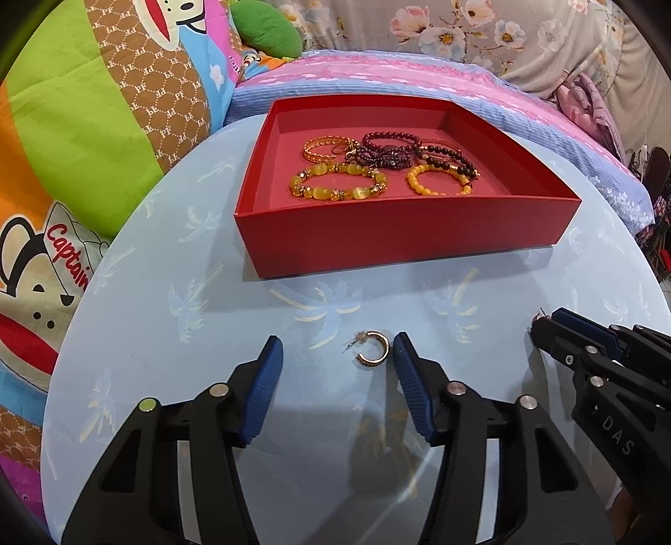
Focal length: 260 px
<question>Quick one: depth of the counter at [167, 335]?
1: 5.0 inches 2: 10.4 inches</question>
<answer>1: 5.0 inches</answer>
<question>Taking depth into account, what's the distance between the point at [415, 434] and the counter at [167, 335]?
1: 3.0 inches 2: 5.6 inches</question>
<answer>2: 5.6 inches</answer>
<question>What distance is the point at [357, 133] from the camera at?
1: 38.1 inches 2: 11.2 inches 3: 6.1 inches 4: 20.6 inches</question>
<answer>2: 11.2 inches</answer>
